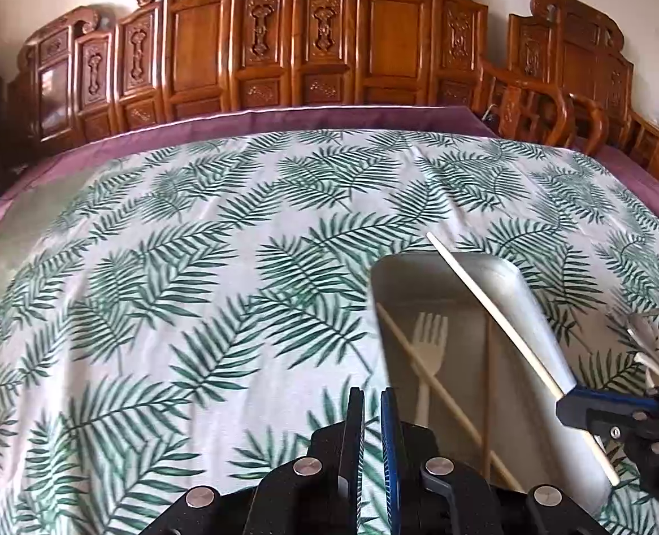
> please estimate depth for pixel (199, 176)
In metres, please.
0.488 m
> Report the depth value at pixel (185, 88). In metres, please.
1.092 m
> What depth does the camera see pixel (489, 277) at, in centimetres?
26.2 cm
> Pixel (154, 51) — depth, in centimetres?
100.6 cm
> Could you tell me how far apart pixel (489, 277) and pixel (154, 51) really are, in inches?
54.5 in
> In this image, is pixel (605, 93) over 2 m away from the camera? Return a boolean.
False
